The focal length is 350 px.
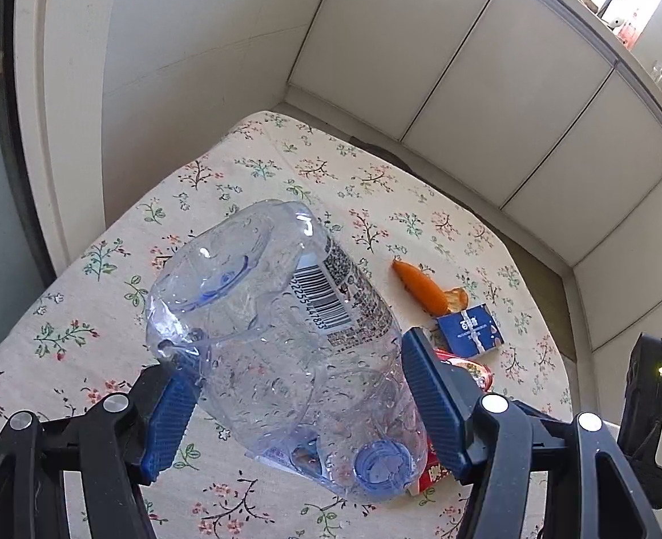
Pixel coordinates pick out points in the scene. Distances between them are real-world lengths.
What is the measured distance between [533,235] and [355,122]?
2.345ft

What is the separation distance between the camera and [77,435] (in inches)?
2.42

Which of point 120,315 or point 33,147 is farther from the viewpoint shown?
point 120,315

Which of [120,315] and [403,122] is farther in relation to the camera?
[403,122]

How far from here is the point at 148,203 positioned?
305 millimetres

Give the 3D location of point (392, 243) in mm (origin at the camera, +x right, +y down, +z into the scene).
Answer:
(72, -30, 406)

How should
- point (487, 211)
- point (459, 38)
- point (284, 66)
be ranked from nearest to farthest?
point (459, 38) → point (284, 66) → point (487, 211)

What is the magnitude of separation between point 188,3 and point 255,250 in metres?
0.464

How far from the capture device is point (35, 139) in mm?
148

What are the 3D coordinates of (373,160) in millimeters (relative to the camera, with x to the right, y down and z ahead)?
(63, -157, 494)

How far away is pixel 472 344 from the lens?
13.98 inches

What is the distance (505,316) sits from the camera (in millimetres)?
439

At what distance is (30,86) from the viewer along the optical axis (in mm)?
120

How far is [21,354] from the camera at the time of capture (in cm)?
17.6

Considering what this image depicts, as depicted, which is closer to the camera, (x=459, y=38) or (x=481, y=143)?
(x=459, y=38)

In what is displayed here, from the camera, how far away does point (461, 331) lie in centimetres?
35.9

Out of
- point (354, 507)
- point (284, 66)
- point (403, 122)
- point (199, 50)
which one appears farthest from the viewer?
point (403, 122)

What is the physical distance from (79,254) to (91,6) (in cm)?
22.2

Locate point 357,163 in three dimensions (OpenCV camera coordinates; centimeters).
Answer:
(3.8, -14.7, 47.6)

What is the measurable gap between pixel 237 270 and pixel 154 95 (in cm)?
46.7

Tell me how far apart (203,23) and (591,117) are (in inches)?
39.67

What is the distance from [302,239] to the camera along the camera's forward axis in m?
0.105

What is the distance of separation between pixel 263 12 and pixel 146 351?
0.653 meters
